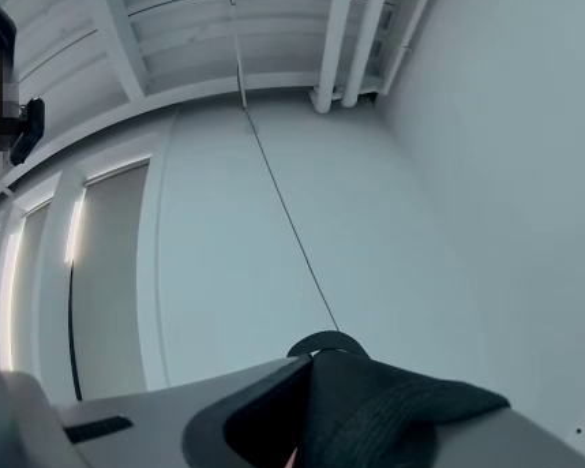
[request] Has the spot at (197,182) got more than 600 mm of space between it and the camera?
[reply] yes
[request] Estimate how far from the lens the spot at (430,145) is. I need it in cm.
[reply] 105.0 cm
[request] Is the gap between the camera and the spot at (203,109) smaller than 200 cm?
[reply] yes
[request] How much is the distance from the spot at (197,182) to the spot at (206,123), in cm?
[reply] 52.7 cm
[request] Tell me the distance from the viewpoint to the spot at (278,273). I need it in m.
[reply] 0.851 m
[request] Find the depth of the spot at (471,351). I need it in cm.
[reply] 68.8 cm
